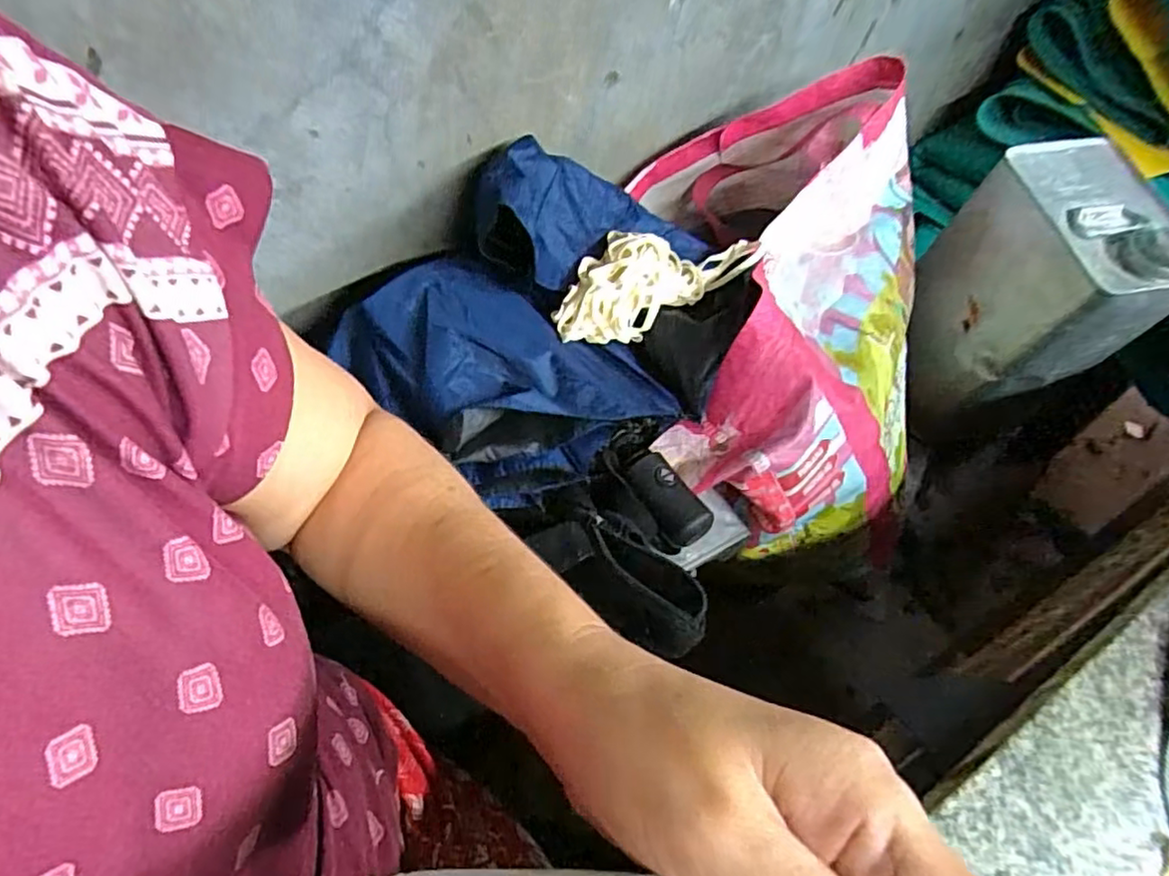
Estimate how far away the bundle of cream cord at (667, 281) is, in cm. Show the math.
Endpoints: (557, 332), (758, 243)
Actual size: about 16.3 cm
Apparent size = sqrt((758 - 557)^2 + (332 - 243)^2) = 220 px
Focal length: about 650 px
Depth = focal length * actual size / apparent size = 650 * 16.3 / 220 = 48.2 cm
